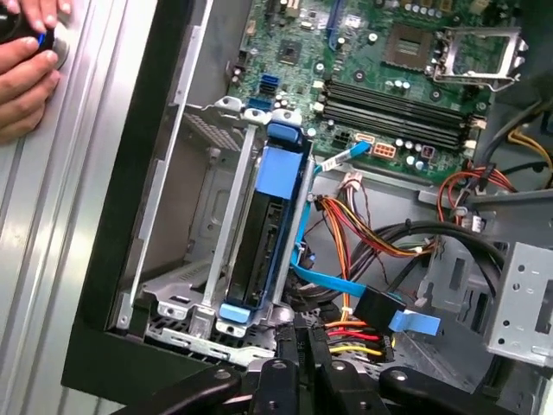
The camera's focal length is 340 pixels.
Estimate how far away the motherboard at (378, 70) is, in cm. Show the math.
True span ~ 24.5 cm
Edge pixels: (244, 38), (491, 98)
Span in the image = sqrt((491 - 244)**2 + (98 - 38)**2) = 254 px
Distance from the camera = focal length * true span / span in the image = 340 * 24.5 / 254 = 32.8 cm
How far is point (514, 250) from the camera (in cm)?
18.0
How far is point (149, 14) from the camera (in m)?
0.364
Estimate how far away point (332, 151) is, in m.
0.333
